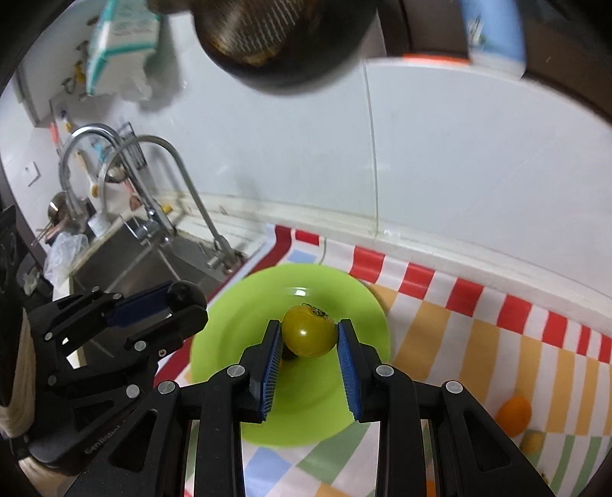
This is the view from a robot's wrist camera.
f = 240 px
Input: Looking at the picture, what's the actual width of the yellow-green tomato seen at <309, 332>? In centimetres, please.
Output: about 2.9 cm
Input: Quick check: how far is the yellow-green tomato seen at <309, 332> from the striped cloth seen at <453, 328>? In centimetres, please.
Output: about 19.9 cm
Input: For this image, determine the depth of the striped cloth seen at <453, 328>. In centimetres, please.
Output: about 22.0 cm
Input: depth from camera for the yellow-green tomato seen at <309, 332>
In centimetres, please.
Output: about 10.9 cm
